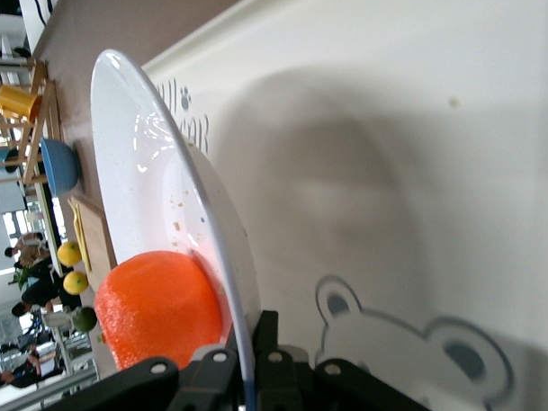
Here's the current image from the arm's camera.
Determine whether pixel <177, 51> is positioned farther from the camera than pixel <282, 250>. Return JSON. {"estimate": true}
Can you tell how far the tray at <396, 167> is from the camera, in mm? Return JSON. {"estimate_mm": 144}
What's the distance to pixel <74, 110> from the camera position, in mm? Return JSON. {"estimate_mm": 678}
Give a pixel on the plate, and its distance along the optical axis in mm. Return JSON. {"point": [163, 186], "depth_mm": 222}
